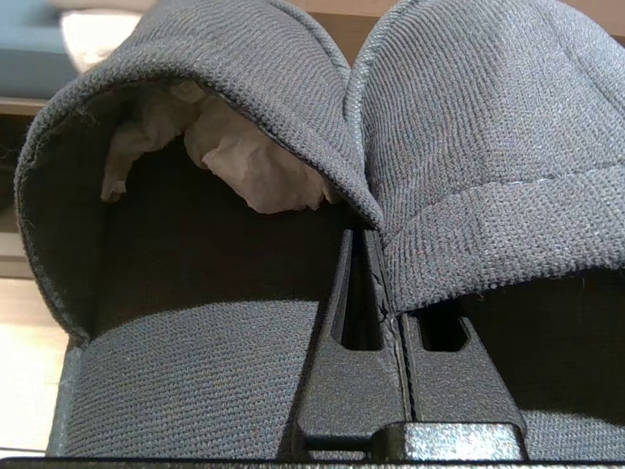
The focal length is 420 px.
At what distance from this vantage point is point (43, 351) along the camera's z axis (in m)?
0.863

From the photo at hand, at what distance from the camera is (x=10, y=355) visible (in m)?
0.858

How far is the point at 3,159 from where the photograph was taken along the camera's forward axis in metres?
1.109

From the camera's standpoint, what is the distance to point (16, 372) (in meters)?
0.831
